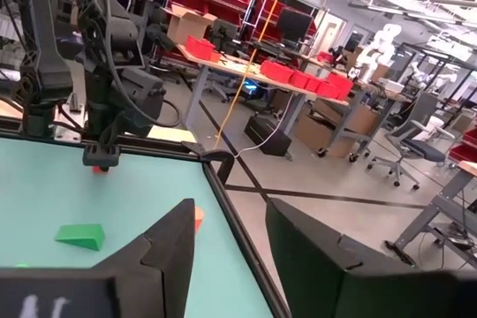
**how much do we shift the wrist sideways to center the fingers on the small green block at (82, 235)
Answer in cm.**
Close to 17.6 cm to the left.

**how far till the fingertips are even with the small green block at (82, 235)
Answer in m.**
Around 0.232 m forward.

